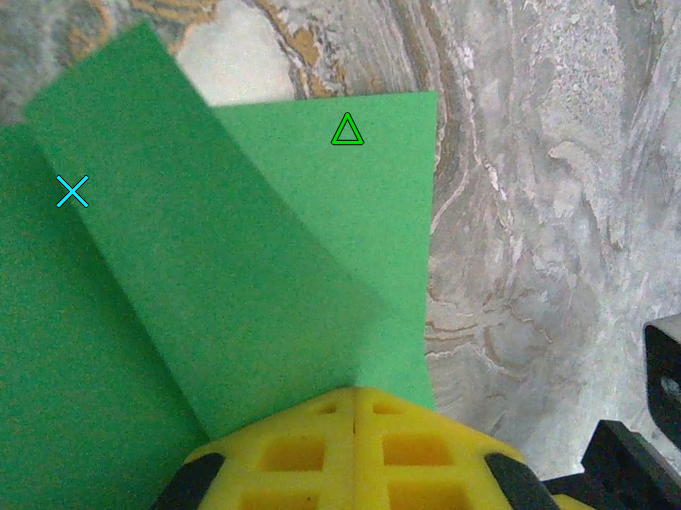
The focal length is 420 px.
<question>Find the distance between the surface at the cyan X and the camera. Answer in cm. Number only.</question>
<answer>4.8</answer>
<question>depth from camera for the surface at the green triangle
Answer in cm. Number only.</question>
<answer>7.3</answer>
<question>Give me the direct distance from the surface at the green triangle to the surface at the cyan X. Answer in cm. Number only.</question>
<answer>4.3</answer>
